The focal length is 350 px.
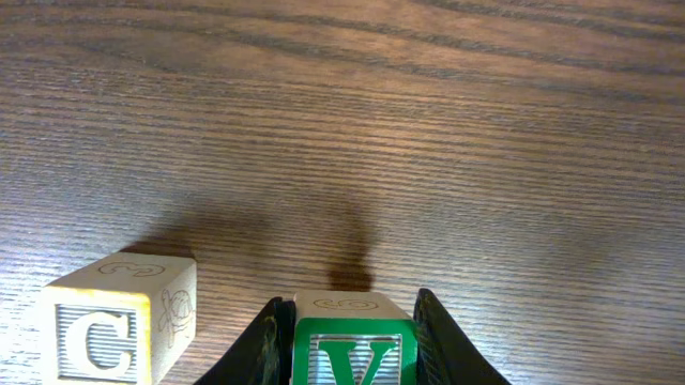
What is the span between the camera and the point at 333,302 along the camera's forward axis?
0.095 m

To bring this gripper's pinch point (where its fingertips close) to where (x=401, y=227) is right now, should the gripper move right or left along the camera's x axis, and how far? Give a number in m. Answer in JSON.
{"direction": "right", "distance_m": 0.021}

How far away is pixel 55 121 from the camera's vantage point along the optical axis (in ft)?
0.380

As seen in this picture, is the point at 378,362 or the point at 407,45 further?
the point at 407,45

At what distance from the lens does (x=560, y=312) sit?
122 millimetres

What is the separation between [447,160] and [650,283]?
8.4 centimetres

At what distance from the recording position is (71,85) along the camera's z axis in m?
0.114

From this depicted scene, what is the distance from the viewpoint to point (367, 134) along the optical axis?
11.5cm

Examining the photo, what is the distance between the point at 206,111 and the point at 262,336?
0.078 metres

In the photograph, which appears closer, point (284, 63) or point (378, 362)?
point (378, 362)

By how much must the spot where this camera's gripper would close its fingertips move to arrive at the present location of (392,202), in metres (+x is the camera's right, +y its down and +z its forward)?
(0.017, -0.030, 0.023)

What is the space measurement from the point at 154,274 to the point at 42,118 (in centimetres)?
6.7

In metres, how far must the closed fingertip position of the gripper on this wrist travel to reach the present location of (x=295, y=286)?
0.031

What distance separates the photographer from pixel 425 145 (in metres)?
0.116

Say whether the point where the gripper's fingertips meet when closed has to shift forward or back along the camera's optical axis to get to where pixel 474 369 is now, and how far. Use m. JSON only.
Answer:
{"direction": "back", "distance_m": 0.038}

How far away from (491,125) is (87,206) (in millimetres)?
141

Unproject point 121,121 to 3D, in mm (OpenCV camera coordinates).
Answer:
(-75, -24, 116)

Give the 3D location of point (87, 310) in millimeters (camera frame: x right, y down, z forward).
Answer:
(-69, 32, 93)

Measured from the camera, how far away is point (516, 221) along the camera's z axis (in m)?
0.118

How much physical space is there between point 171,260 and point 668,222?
0.170 metres

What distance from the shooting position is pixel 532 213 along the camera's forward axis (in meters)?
0.118

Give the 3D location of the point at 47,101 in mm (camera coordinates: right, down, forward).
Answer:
(-99, -31, 115)

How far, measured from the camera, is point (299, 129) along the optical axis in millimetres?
115

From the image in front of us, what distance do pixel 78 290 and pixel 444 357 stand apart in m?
0.094
